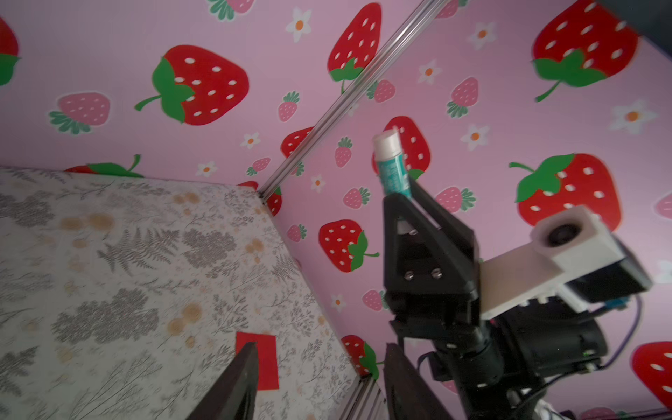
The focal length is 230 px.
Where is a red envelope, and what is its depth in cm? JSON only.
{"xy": [269, 382], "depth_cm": 50.4}
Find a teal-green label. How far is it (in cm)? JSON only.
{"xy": [395, 182], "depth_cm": 16.7}
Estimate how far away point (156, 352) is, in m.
0.400
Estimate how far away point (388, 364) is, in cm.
8.8
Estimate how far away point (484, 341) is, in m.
0.173
